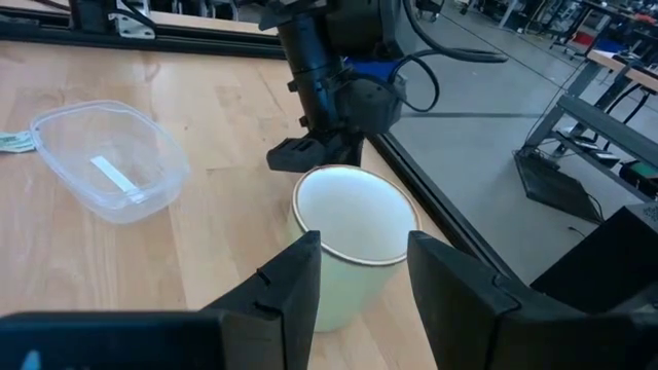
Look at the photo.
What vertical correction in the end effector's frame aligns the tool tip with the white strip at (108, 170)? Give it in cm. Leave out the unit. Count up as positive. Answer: -4.9
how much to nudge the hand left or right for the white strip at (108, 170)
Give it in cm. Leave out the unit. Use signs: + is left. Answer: +24.4
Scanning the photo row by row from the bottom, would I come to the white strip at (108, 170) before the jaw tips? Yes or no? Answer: no
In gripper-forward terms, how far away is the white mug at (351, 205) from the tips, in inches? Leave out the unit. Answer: 5.0
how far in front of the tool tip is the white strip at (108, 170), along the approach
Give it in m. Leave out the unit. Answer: 0.233
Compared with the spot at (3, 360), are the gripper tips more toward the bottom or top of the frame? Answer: top
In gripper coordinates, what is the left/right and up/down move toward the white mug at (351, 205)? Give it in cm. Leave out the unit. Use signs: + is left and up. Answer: (-0.4, -4.2)
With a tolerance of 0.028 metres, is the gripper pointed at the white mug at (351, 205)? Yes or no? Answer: no
